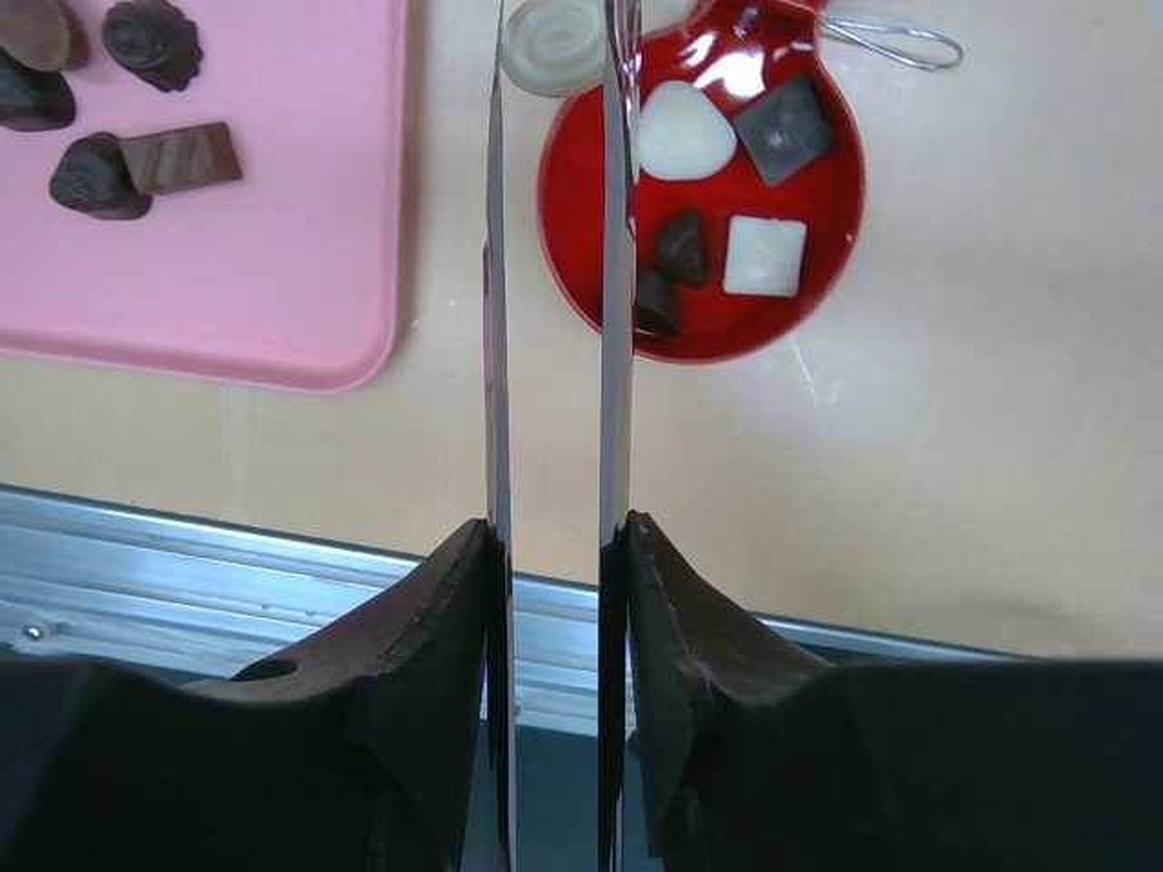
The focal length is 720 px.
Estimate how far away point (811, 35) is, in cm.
21.7
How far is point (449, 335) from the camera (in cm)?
29.3
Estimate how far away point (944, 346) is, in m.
0.290
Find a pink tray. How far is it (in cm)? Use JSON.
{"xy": [257, 280], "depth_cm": 28.3}
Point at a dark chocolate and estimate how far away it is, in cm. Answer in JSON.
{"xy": [680, 244], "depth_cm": 25.4}
